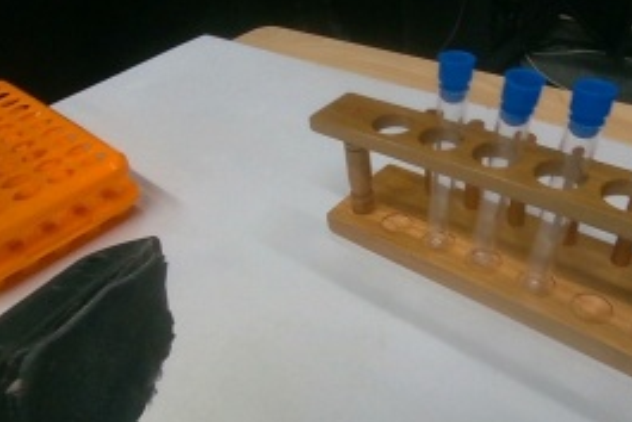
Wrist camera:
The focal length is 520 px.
Question: What displacement of the blue cap @ (592, 94), in camera-frame left/right, up/down and forward/back, would make it coincide with the wooden test-tube rack @ (606, 308)? Give it in centimeters.
Answer: right by 3.3, then down by 9.1, then forward by 5.9

Question: In the camera's frame, what displacement brings the orange rack @ (32, 184) to where the blue cap @ (592, 94) is? Give left/right, up/down and forward/back. Give it in centimeters.
Answer: right by 30.4, then up by 2.3, then back by 13.8

Question: Fingers open to 3.4 centimetres. Is the blue cap @ (592, 94) narrow enough for them? Answer yes or no.
Answer: Yes

